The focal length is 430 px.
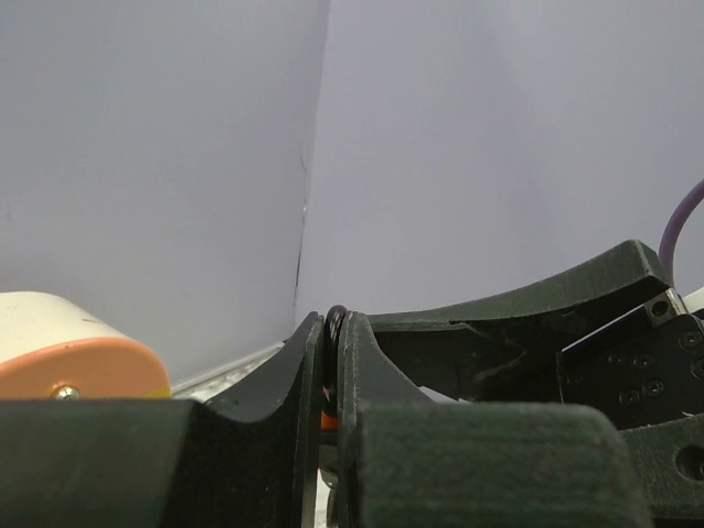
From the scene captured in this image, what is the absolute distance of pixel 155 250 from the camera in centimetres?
67.8

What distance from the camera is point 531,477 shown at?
0.030 metres

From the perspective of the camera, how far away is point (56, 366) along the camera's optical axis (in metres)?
0.374

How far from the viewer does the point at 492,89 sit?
0.678 m

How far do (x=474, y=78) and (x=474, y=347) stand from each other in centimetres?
63.8

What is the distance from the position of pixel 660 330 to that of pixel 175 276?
0.709 meters

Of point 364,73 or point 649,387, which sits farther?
point 364,73

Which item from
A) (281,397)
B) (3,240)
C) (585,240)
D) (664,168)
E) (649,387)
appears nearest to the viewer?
(281,397)

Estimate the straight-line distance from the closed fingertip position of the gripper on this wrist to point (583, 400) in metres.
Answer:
0.095

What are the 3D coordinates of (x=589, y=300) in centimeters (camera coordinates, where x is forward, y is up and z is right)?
(14.5, -1.0, 7.9)

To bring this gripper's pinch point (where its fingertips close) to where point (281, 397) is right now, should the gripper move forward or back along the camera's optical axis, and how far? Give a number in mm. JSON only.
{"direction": "back", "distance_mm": 73}

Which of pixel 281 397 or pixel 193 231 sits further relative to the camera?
pixel 193 231

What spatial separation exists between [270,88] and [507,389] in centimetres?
72.0

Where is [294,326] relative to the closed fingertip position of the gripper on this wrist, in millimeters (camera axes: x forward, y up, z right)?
(834, -110, -134)

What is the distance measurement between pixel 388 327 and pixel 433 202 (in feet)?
2.077

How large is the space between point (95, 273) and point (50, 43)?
29.2 cm

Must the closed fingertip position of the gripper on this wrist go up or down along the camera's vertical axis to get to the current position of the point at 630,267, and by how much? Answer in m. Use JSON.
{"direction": "up", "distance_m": 0.019}

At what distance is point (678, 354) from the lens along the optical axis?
0.434 feet

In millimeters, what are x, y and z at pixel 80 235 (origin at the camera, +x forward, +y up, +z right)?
(578, 46, -372)

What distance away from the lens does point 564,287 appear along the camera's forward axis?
0.151 meters

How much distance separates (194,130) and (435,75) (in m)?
0.406

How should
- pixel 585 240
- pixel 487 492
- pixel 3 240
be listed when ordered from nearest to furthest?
pixel 487 492, pixel 3 240, pixel 585 240

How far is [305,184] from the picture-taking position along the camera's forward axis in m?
0.920

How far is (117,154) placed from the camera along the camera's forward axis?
0.584 m

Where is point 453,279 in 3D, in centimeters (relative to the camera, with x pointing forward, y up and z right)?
(78.2, -1.8, 17.7)

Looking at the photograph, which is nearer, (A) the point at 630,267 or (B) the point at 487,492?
(B) the point at 487,492

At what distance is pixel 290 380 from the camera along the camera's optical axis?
87 millimetres
